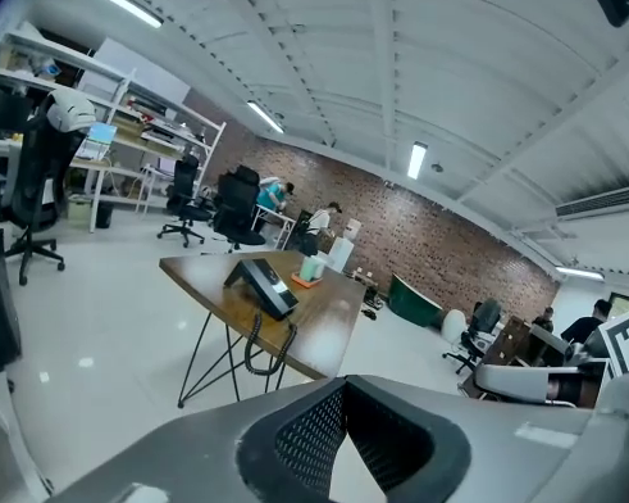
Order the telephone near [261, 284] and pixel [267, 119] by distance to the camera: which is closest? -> The telephone near [261, 284].
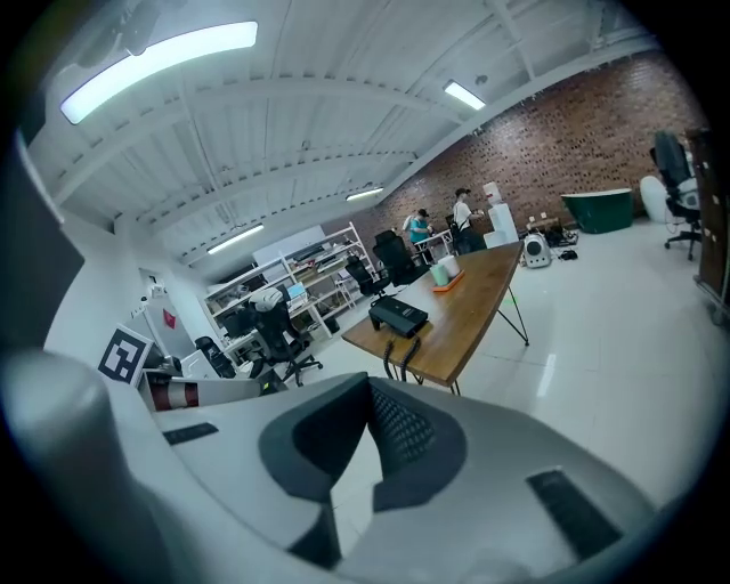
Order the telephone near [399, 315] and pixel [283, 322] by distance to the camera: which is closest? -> The telephone near [399, 315].
